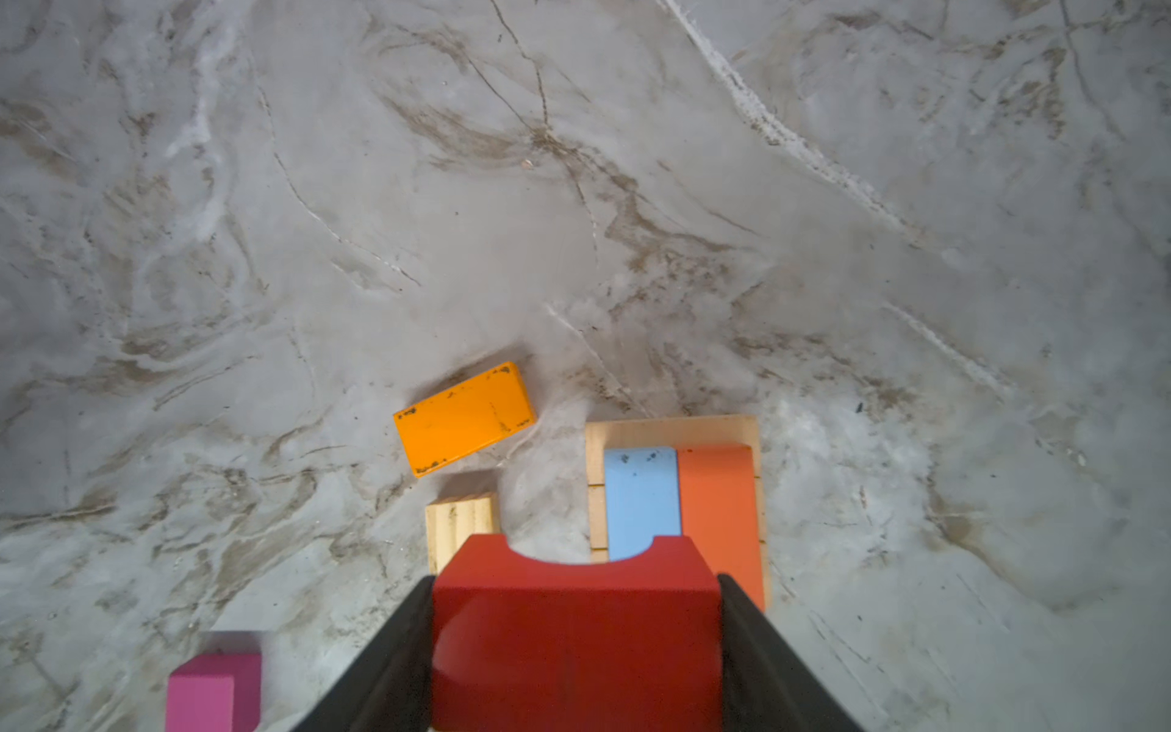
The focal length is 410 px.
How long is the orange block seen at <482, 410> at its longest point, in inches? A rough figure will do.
2in.
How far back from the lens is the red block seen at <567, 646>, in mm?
81mm.
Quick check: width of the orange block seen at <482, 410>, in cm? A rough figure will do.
3cm.
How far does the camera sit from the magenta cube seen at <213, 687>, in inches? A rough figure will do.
7in.
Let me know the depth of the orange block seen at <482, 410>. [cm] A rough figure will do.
18cm.
